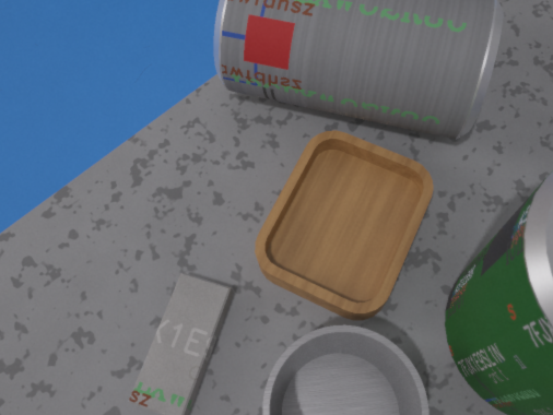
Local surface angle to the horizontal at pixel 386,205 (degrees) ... 0
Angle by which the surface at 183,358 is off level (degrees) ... 0
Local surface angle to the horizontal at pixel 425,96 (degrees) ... 65
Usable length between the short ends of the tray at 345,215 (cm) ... 6.9
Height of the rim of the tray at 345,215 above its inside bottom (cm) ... 1.1
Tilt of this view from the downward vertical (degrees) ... 22
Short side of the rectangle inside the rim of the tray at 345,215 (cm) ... 5.4
